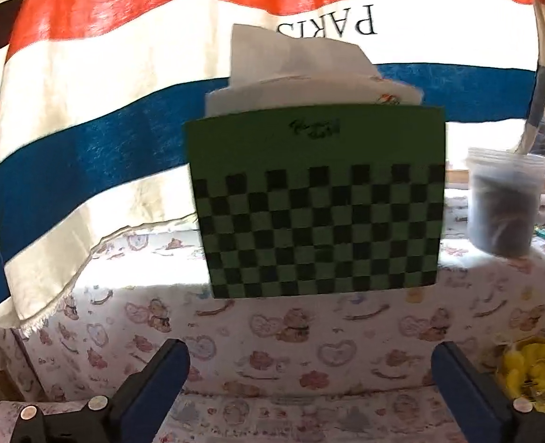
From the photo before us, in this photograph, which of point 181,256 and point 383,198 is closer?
point 383,198

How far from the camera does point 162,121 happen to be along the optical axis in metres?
0.201

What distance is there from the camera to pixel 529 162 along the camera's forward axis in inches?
7.00

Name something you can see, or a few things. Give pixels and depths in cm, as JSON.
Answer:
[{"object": "tissue box", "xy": [319, 207], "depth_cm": 18.3}]

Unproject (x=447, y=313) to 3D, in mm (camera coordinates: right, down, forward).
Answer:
(156, 80, 216)

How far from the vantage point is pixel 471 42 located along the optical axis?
0.182 m

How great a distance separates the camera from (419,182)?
0.559 feet

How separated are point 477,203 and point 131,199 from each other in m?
0.320

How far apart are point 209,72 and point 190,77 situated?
0.070ft

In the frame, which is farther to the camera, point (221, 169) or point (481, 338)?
point (481, 338)

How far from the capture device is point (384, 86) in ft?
0.570

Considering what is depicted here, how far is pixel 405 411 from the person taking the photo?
0.215 m

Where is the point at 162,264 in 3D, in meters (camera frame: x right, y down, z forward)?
(-0.118, 0.043, 0.289)

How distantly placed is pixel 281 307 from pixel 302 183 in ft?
0.357

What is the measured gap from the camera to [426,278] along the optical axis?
0.190 m

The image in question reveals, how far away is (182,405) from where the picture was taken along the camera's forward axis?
0.260 m

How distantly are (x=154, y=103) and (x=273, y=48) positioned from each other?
10.2 centimetres

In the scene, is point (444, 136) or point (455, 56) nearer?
point (444, 136)
